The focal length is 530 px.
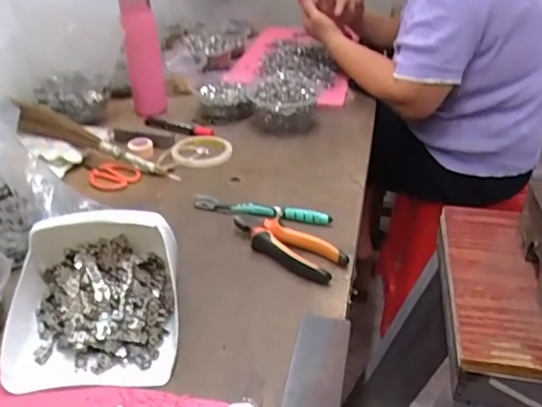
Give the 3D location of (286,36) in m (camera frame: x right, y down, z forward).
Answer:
(0.041, -0.447, 1.427)

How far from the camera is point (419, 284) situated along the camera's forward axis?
2.821 ft

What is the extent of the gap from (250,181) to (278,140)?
0.13 meters

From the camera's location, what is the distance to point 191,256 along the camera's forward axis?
618mm

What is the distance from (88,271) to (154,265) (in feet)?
0.24

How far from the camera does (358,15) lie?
127.5 cm

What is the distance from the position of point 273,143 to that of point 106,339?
0.48 meters

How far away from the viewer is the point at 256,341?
521 millimetres

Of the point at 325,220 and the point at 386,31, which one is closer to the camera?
the point at 325,220

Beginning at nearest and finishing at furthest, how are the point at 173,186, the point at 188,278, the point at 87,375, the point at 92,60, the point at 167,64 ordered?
the point at 87,375
the point at 188,278
the point at 173,186
the point at 92,60
the point at 167,64

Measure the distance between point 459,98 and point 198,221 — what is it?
2.244ft

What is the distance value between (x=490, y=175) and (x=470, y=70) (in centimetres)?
24.3

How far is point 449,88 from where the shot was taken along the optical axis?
1089mm

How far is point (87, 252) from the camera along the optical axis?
55.9 cm

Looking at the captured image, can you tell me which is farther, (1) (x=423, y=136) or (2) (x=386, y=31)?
(2) (x=386, y=31)

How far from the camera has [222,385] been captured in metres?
0.47

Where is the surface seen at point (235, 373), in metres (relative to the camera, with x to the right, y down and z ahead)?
(-0.033, 0.154, 0.483)

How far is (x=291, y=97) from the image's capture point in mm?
923

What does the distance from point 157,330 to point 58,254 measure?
158 mm

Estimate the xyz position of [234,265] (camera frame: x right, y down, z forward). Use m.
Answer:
(-0.043, 0.072, 0.616)

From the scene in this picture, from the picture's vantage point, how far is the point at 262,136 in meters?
0.91

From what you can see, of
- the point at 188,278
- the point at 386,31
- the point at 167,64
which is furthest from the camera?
the point at 386,31

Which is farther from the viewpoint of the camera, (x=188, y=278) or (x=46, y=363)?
(x=188, y=278)
